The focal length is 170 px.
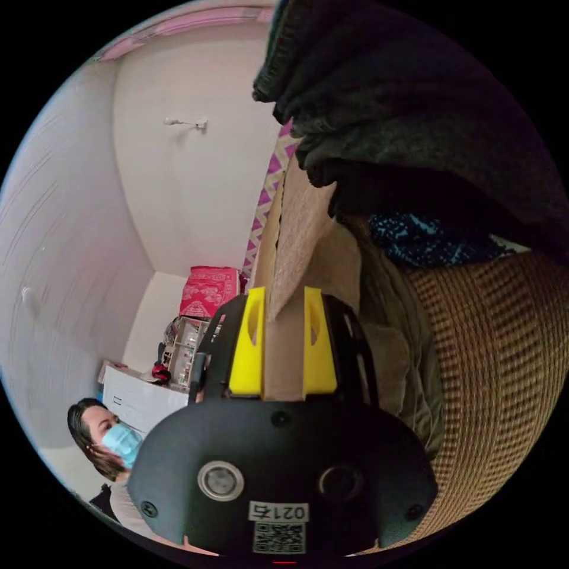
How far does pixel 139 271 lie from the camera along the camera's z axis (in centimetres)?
279.4

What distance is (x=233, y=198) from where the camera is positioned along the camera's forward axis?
1.98m

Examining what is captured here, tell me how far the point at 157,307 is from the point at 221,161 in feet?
10.82

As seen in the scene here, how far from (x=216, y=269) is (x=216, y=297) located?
1.907 ft

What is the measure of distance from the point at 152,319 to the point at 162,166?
3.06 metres

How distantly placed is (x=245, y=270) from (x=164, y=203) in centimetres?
190.9

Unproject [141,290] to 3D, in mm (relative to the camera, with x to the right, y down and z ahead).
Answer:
(-3333, -9, 3018)

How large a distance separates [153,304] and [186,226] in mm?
2124

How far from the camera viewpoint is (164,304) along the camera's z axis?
3233 millimetres

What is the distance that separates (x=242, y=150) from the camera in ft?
4.73

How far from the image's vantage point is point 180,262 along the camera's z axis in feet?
10.47

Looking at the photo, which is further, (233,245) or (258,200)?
(233,245)

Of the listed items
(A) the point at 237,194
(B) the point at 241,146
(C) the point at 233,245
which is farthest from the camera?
(C) the point at 233,245

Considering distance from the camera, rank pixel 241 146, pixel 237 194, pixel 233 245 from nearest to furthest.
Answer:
pixel 241 146 → pixel 237 194 → pixel 233 245

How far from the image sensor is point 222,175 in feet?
5.58

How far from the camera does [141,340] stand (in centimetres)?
271.9

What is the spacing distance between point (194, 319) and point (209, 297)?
1.950 feet

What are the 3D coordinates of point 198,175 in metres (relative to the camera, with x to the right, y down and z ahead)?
(-1.139, -1.476, 1.685)

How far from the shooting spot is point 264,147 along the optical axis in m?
1.42

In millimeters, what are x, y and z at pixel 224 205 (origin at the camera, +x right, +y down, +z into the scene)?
(-875, -1185, 2084)

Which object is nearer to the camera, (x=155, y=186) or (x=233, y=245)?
(x=155, y=186)

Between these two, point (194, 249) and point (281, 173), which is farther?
point (194, 249)

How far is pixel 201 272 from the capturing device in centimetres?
322.1
